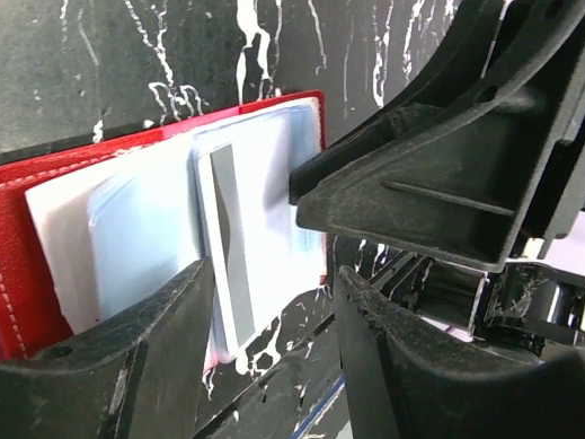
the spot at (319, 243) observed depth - 22.8 centimeters
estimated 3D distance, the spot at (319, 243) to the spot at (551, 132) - 11.4 centimeters
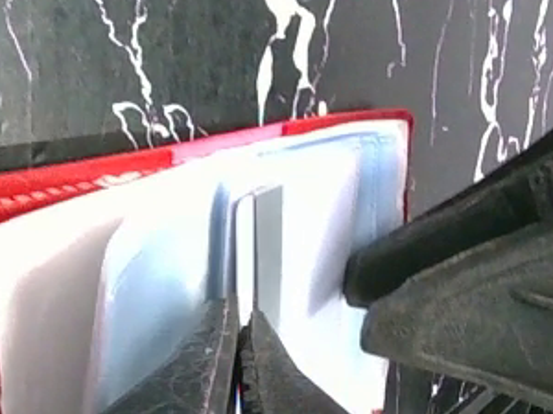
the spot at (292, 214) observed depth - 17.1 centimeters
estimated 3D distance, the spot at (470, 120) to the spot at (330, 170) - 11.0 centimeters
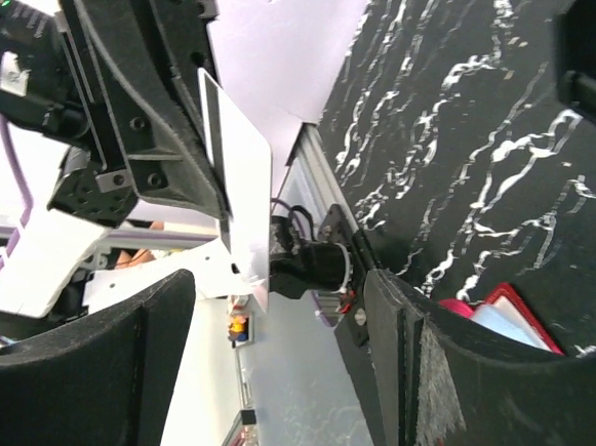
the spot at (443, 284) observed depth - 36.9 centimeters
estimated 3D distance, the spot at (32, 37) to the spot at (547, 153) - 34.4 centimeters
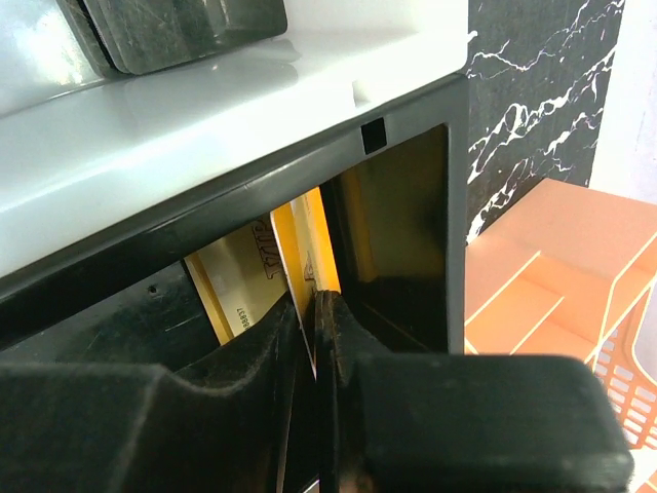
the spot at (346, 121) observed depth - 8.7 centimeters
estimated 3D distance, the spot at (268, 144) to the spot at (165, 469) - 5.7 centimeters
